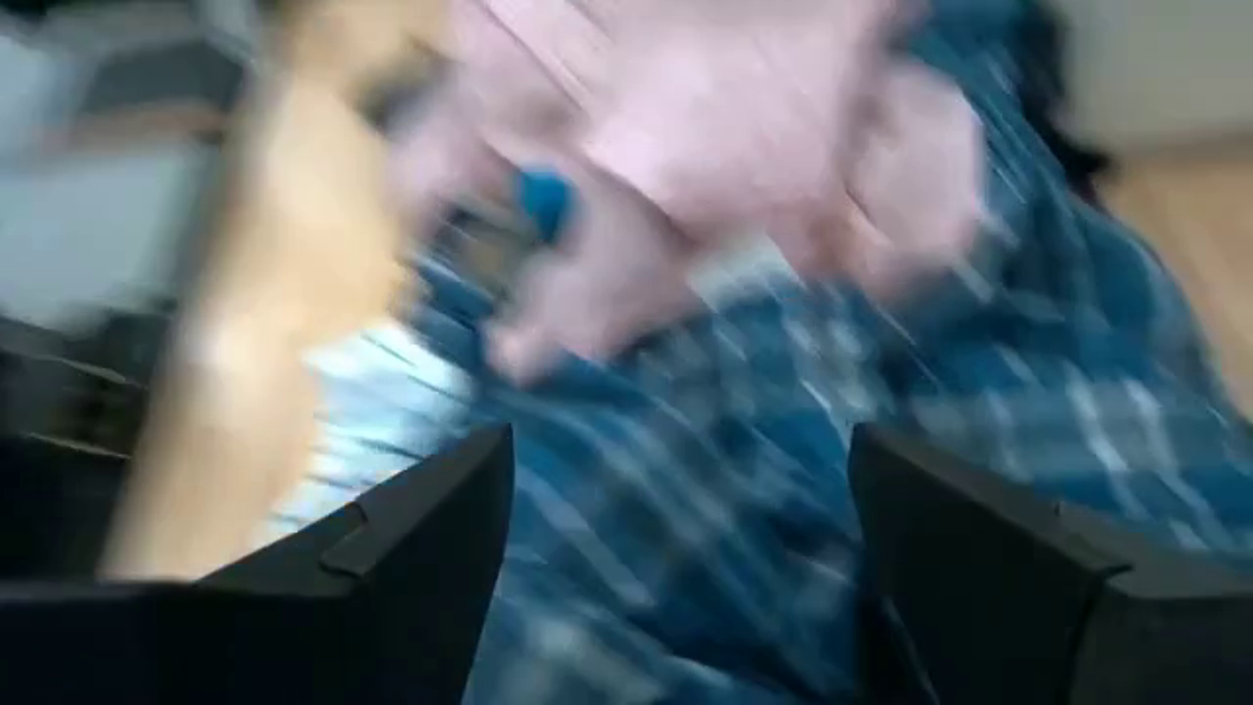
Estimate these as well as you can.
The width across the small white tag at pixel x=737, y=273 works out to 18 millimetres.
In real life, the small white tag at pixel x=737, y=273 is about 29 millimetres long.
